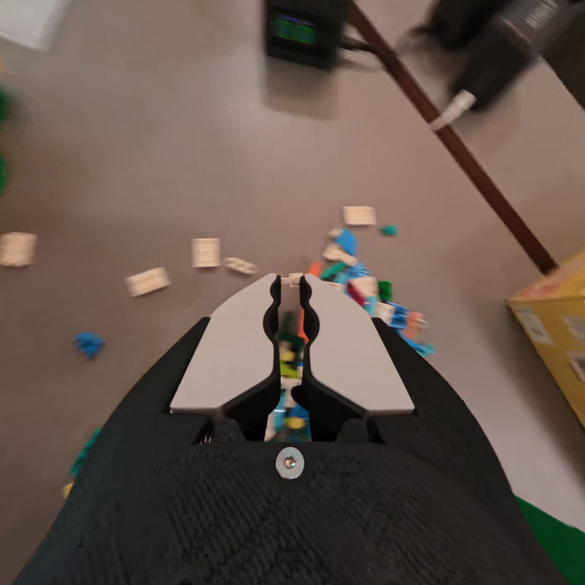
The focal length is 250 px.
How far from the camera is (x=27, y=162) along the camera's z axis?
200 mm

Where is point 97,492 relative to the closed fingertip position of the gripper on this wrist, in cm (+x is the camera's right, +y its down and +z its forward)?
(-3.8, 4.8, -9.6)

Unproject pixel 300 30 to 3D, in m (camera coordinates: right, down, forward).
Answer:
(0.007, -0.225, 0.211)

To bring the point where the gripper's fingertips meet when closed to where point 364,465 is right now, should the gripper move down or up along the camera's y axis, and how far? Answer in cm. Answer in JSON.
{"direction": "down", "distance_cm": 4.3}

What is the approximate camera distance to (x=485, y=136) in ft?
0.85

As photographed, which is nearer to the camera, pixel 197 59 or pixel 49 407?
pixel 49 407

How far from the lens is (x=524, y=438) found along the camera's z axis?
22.5 centimetres

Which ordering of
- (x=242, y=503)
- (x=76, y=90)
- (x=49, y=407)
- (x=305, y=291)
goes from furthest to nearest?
1. (x=76, y=90)
2. (x=49, y=407)
3. (x=305, y=291)
4. (x=242, y=503)

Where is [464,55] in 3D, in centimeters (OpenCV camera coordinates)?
(18.7, -25.7, 26.6)

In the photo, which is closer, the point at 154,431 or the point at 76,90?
the point at 154,431

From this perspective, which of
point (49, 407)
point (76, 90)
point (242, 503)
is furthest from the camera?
point (76, 90)

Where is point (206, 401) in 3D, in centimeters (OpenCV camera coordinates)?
(-2.3, 2.9, 6.5)

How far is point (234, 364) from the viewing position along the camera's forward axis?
0.08 meters

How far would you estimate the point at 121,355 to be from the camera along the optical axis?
7.60 inches

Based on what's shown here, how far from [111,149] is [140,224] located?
0.230 feet

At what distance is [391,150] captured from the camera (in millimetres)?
243

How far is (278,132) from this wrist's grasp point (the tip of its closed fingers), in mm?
166

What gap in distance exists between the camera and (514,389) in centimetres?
23.0

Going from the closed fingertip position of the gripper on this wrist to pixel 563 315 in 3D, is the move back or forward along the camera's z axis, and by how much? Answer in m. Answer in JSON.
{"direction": "forward", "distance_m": 0.054}

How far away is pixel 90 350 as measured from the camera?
7.33 inches

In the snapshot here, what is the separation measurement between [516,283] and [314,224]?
8.27 inches

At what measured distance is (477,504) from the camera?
4.7 centimetres

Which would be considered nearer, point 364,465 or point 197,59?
point 364,465

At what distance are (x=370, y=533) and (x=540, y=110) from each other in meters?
0.42

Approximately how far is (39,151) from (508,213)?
43.4 cm

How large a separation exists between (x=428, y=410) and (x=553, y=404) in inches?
11.10

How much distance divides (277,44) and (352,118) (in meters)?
0.09
